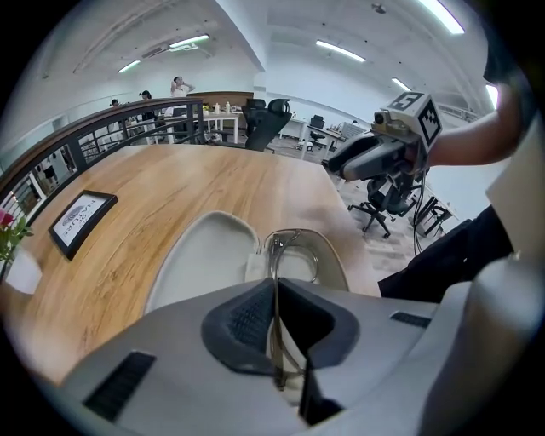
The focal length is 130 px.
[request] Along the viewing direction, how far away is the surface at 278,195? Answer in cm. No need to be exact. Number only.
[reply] 26
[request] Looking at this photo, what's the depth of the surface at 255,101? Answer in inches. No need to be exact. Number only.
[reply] 62
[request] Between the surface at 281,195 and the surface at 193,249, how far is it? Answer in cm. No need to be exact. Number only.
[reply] 19
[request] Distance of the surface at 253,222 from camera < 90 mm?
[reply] No
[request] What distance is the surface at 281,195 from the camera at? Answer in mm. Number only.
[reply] 259
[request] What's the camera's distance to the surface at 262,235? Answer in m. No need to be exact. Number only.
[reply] 0.18
